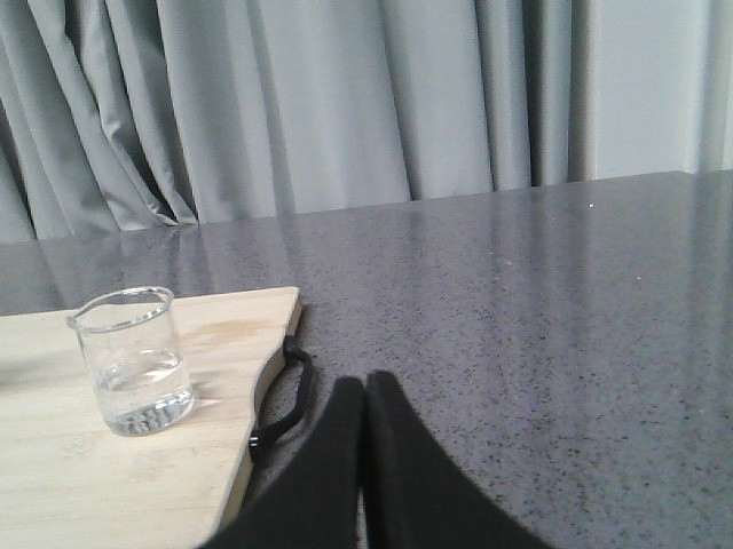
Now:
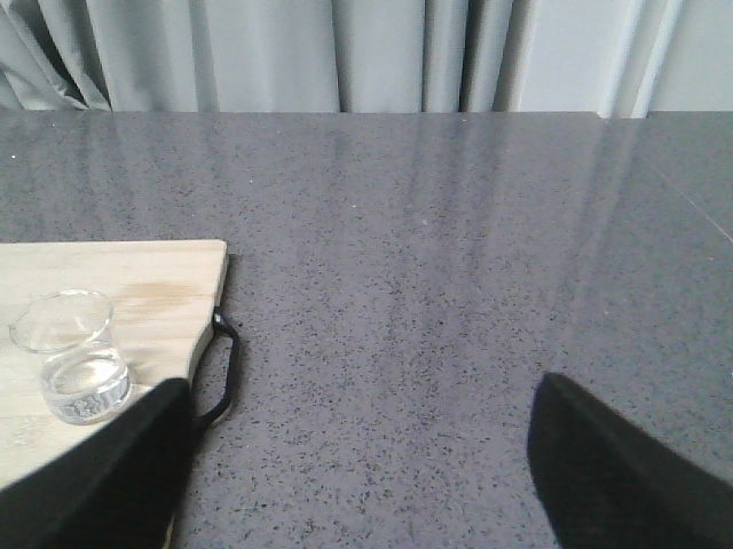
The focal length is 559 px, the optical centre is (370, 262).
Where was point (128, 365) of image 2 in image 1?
[192, 384]
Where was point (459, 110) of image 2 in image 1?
[533, 185]
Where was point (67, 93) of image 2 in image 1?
[159, 211]
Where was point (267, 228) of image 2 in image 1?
[342, 283]
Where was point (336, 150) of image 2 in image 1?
[409, 224]
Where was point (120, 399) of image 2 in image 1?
[179, 415]
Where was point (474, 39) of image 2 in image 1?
[537, 116]
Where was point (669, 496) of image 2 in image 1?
on the gripper
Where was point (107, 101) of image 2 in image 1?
[194, 215]
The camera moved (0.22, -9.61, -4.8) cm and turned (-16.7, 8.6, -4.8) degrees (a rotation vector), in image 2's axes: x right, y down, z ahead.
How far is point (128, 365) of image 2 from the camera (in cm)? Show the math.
Match in image 1: (192, 384)
Lens distortion: small
With the camera's turn undone = (192, 384) rotated by (16.7, -8.6, 4.8) degrees = (95, 202)
Parallax in y = 202 − 365 = -163 px
Pixels from centre = 202 − 262 = -60 px
Depth = (focal length × move down − pixels from centre × move ahead) / parallax = (559 × (-9.61) − (-60) × (-4.8)) / (-163) = (-5371.99 − 288) / (-163) = -5659.99 / (-163) = 34.7 cm
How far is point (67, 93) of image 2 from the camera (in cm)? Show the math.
Match in image 1: (159, 211)
Lens distortion: small
With the camera's turn undone = (159, 211) rotated by (16.7, -8.6, 4.8) degrees = (47, 1)
Parallax in y = 1 − 93 = -92 px
Pixels from centre = 1 − 262 = -261 px
Depth = (focal length × move down − pixels from centre × move ahead) / parallax = (559 × (-9.61) − (-261) × (-4.8)) / (-92) = (-5371.99 − 1252.8) / (-92) = -6624.79 / (-92) = 72.0 cm
